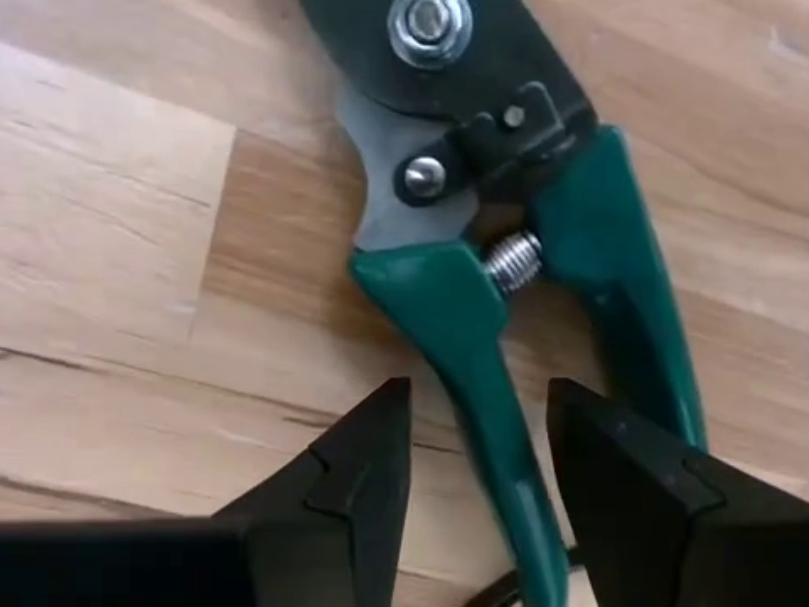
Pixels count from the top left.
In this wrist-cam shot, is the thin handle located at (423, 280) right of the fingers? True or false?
false
